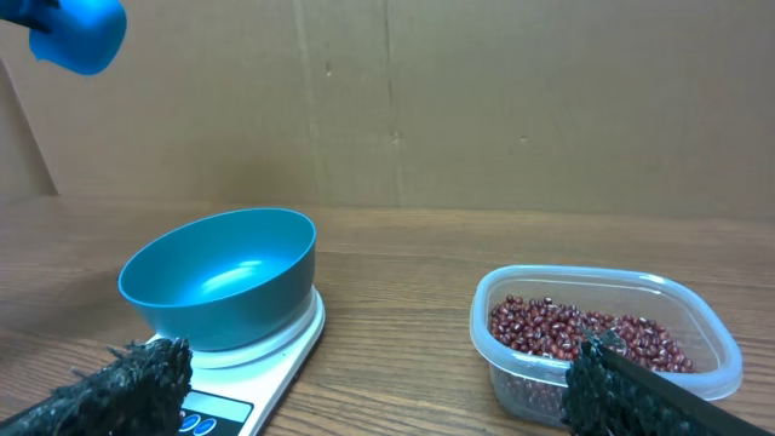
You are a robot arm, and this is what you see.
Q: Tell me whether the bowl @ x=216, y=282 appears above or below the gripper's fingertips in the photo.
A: Above
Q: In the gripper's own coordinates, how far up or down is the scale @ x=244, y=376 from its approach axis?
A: 7.1 in down
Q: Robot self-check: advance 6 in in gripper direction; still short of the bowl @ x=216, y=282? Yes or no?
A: Yes
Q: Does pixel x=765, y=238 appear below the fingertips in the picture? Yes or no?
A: No
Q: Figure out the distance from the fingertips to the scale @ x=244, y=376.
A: 10.6 in
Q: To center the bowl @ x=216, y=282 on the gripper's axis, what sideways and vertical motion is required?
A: 7.0 in left, 6.3 in down
